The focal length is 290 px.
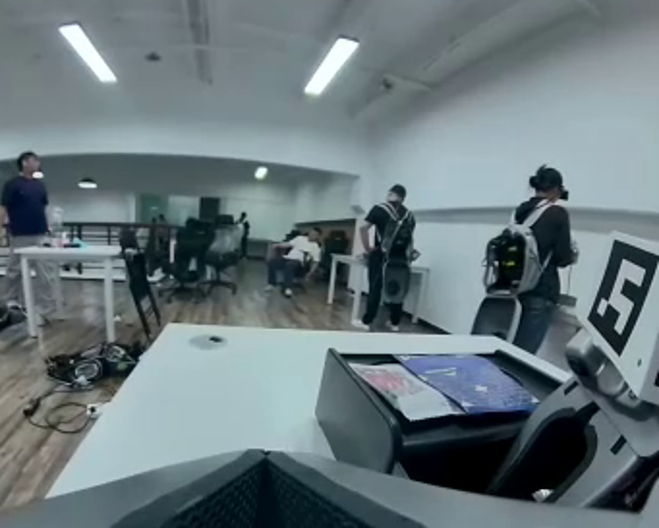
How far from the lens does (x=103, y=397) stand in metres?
1.166

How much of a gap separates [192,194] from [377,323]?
352.6cm

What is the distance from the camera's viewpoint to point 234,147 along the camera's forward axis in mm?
3989

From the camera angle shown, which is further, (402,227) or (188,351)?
(402,227)

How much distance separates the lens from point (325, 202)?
5.401 m

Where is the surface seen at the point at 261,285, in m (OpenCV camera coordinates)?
(-1.115, 0.344, 4.766)

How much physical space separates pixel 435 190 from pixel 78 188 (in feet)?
16.998

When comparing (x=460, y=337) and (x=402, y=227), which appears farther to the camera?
(x=402, y=227)

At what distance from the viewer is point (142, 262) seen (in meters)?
2.105

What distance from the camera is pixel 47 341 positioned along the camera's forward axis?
5.110 feet

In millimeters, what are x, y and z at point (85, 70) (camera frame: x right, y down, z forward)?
(-3056, -2814, 2791)

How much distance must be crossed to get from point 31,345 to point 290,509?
265.0cm

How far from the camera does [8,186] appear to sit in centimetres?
160.4

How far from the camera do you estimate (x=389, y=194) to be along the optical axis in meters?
3.182

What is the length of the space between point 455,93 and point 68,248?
4.064 m

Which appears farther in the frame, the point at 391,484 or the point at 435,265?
the point at 435,265

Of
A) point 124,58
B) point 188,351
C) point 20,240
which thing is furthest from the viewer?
point 124,58

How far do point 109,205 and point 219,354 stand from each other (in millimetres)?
4964

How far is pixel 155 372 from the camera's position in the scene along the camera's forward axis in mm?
317

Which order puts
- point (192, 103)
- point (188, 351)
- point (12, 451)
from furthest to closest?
point (192, 103) → point (12, 451) → point (188, 351)

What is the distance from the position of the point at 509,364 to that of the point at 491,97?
323.3cm

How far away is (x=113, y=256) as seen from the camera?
5.860 ft

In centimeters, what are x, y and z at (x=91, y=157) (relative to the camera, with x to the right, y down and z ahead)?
(-359.1, -184.4, 357.9)
